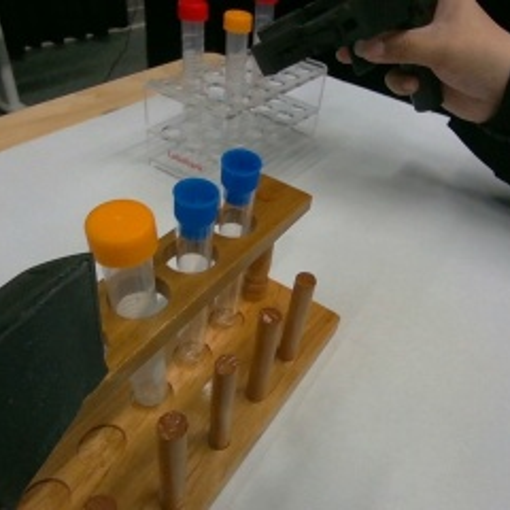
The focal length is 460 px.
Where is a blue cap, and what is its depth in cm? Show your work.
Position in the image: (243, 164)
Opposite edges: (242, 149), (242, 205)
Apparent size = 205 - 149 = 56 px
Physical size ≈ 2.2 cm
Distance = focal length * physical size / apparent size = 460 * 2.2 / 56 = 18.1 cm
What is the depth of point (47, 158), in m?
0.388
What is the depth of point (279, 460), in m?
0.218
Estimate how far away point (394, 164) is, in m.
0.454
